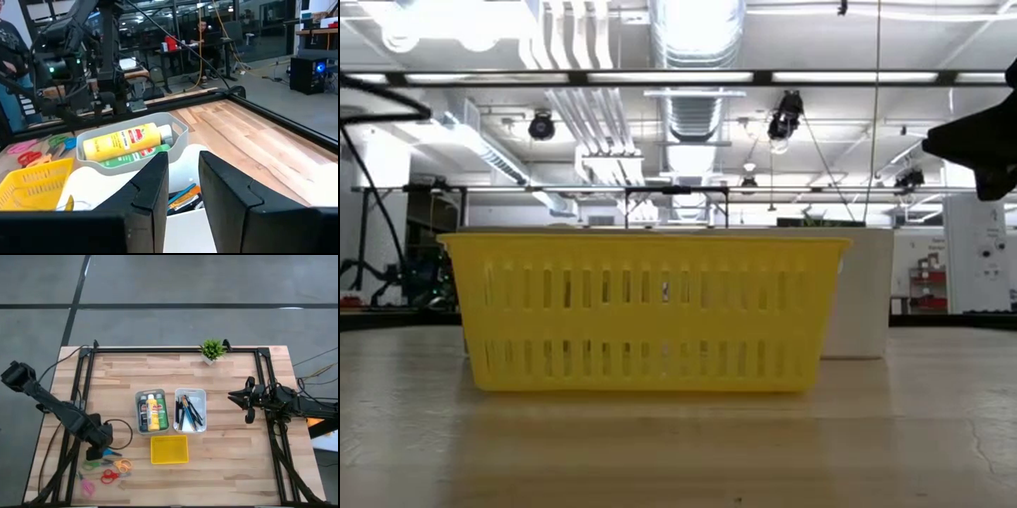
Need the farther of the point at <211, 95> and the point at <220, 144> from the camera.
The point at <211, 95>.
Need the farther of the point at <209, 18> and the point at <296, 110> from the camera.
The point at <209, 18>.
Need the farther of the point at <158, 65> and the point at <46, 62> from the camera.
The point at <158, 65>.
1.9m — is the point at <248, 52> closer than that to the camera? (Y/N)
N.
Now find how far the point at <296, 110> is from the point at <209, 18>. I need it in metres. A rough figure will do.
About 2.2m.
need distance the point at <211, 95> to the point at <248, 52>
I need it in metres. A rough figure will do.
About 4.0m.
